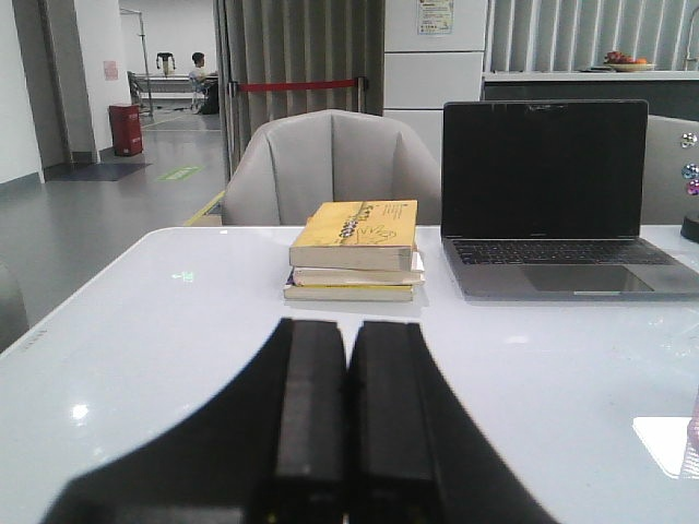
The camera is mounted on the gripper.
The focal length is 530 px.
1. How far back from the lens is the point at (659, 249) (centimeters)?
76.8 cm
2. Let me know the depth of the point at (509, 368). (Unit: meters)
0.493 m
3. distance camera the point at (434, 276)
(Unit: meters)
0.705 m
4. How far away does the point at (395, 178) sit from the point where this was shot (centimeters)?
117.2 cm
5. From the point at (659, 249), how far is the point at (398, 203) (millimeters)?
375 mm
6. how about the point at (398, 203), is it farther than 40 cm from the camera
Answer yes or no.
yes
